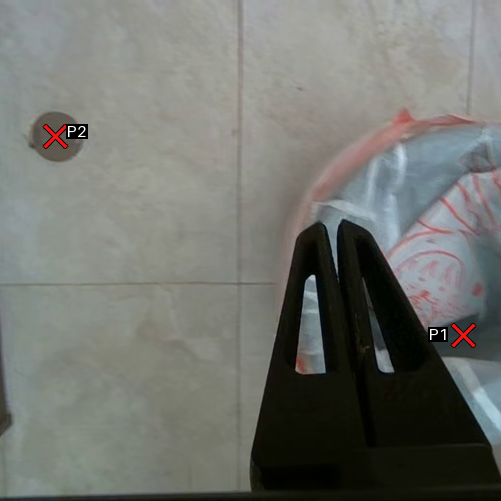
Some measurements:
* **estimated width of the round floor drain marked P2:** 6 cm
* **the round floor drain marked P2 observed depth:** 56 cm
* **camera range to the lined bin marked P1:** 43 cm
